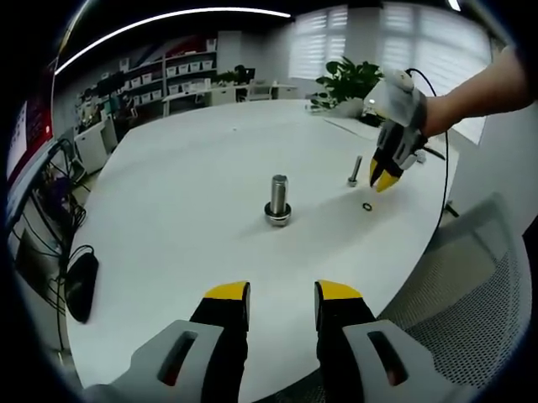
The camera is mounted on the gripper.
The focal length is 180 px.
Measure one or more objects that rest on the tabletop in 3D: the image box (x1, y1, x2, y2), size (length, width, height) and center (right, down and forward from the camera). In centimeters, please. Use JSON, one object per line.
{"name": "silver metal bolt", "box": [265, 175, 291, 227], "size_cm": [3.2, 2.4, 6.8], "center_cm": [1.1, 0.3, 22.6]}

